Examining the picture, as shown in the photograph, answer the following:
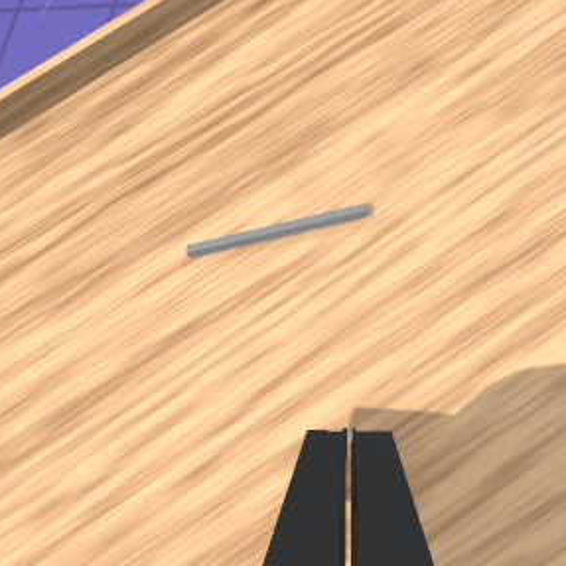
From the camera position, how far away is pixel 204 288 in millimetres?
128

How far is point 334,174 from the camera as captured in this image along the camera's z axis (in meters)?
0.128

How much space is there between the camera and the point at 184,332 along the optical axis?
0.411 ft

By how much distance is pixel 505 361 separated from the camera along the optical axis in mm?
102

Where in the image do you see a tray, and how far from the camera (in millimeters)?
[499, 306], 106 millimeters

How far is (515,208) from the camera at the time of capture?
11.2 centimetres

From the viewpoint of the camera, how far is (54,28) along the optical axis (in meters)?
0.177
